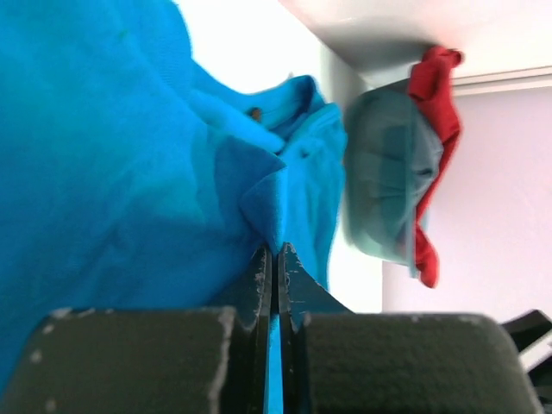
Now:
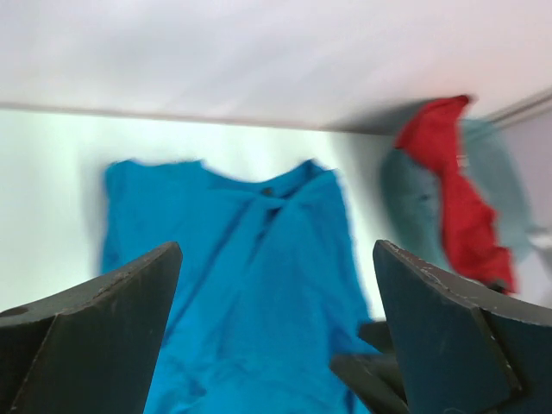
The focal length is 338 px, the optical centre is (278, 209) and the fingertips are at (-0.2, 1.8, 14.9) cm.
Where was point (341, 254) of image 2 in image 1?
[319, 232]
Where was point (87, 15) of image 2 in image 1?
out of view
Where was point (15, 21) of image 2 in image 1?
out of view
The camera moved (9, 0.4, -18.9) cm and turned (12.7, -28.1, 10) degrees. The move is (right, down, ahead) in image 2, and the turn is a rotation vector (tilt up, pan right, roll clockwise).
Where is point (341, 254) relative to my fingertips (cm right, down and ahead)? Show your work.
Match in image 1: (319, 232)
Lens distortion: small
Corrected for the turn = (319, 232) rotated by (-12.7, 28.1, -10) degrees = (534, 298)
Parallax in x = 534 - 341 = 193 px
Pixels from centre = 534 - 278 = 256 px
Depth = (focal length · move right - pixels from centre · move ahead) / parallax = (338 · 9 - 256 · (-18.9)) / 193 = (3042 - (-4838.4)) / 193 = 7880.4 / 193 = 40.8 cm
Right of the camera = (x - centre x) · depth / focal length = (341 - 278) · 40.8 / 338 = 7.6 cm
Down from the camera = (y - centre y) · depth / focal length = (254 - 209) · 40.8 / 338 = 5.4 cm
Offset = (right, down, depth) - fingertips = (7.6, 5.4, 40.8) - (-0.2, 1.8, 14.9) = (7.8, 3.6, 25.9) cm
Would closing now pinch that exact spot? no
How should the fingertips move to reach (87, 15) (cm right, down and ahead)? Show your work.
Match in image 1: out of view, so can't triangulate
Depth by eye ≈ 18.6 cm
Right of the camera ≈ -10.7 cm
Down from the camera ≈ -10.9 cm
Offset = (right, down, depth) - fingertips = (-10.7, -10.9, 18.6) - (-0.2, 1.8, 14.9) = (-10.5, -12.7, 3.7) cm
Would closing now pinch that exact spot? no
